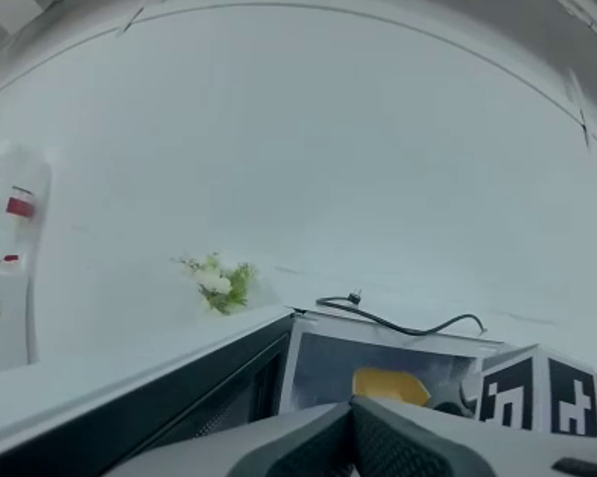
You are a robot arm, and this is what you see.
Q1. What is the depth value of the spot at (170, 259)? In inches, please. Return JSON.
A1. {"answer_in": 26.8}

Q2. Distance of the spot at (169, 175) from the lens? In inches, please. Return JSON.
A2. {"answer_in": 29.3}

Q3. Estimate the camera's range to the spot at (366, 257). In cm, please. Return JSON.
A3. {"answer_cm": 62.2}

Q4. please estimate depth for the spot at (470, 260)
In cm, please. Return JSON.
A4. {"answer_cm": 58.5}

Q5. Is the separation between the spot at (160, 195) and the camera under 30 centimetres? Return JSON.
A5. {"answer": false}

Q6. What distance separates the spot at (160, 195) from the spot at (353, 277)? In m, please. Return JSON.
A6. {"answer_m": 0.660}

